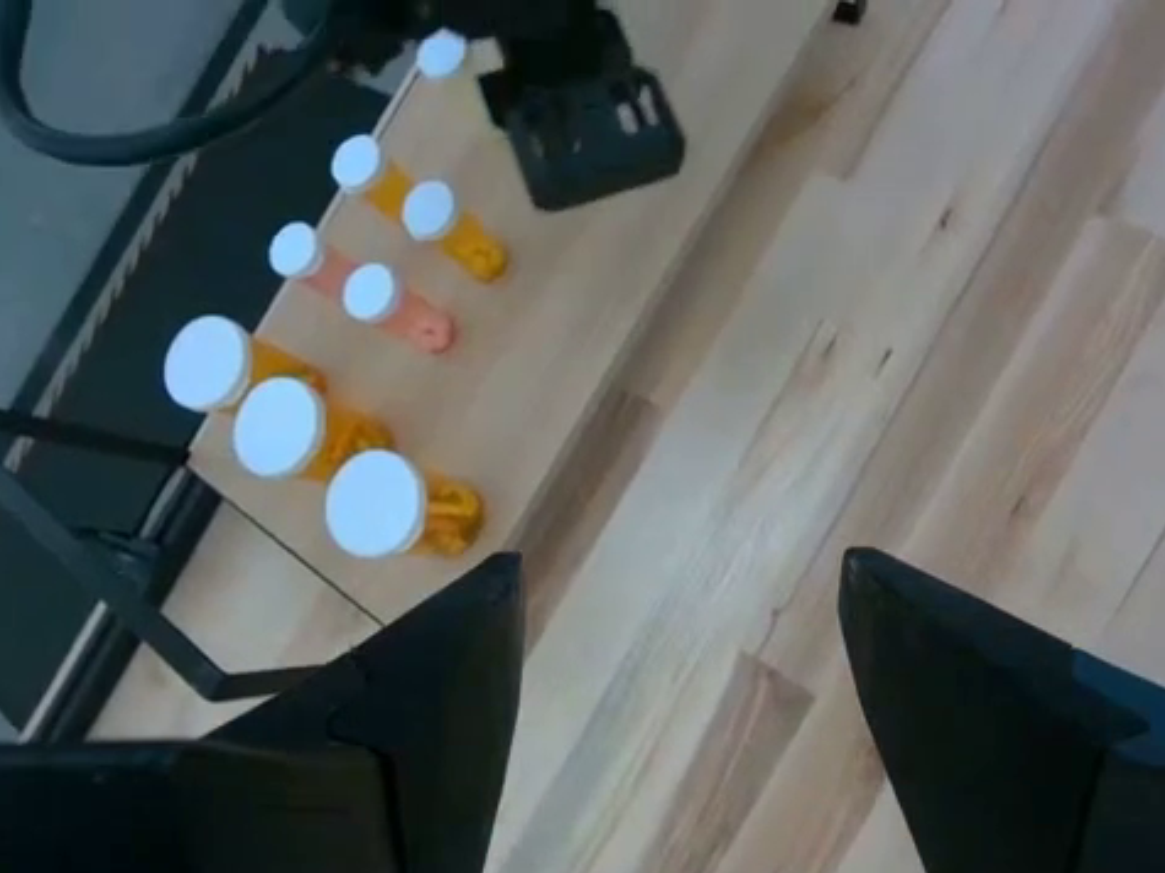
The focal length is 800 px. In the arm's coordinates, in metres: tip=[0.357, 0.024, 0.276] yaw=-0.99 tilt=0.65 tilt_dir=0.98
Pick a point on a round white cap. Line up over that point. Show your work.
Round white cap: pixel (275, 440)
Where the gripper would land: (802, 628)
Gap right in the picture ≈ -0.217 m
Gap up in the picture ≈ 0.080 m
Picture right, in the arm's axes = (cos(yaw), sin(yaw)) = (cos(-0.99), sin(-0.99)) = (0.549, -0.836)
Picture up, in the arm's axes = (-sin(yaw), cos(yaw)) = (0.836, 0.549)
Move = gap right × picture right + gap up × picture up = -0.217 × (0.549, -0.836) + 0.080 × (0.836, 0.549) = (-0.052, 0.225) m
New position = tip + move = (0.357, 0.024) + (-0.052, 0.225) = (0.305, 0.249) m
Distance to move = √((-0.052)² + 0.225²) = 0.231 m
Already lined up (within 0.02 m)? 0.231 ≥ 0.02, so no
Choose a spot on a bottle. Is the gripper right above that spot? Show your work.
Bottle: pixel (386, 305)
Where the gripper would land: (802, 628)
Gap right in the picture ≈ -0.167 m
Gap up in the picture ≈ 0.139 m
Picture right, in the arm's axes = (cos(yaw), sin(yaw)) = (cos(-0.99), sin(-0.99)) = (0.549, -0.836)
Picture up, in the arm's axes = (-sin(yaw), cos(yaw)) = (0.836, 0.549)
Move = gap right × picture right + gap up × picture up = -0.167 × (0.549, -0.836) + 0.139 × (0.836, 0.549) = (0.025, 0.216) m
New position = tip + move = (0.357, 0.024) + (0.025, 0.216) = (0.382, 0.240) m
Distance to move = √(0.025² + 0.216²) = 0.217 m
Lined up (within 0.02 m)? 0.217 ≥ 0.02, so no
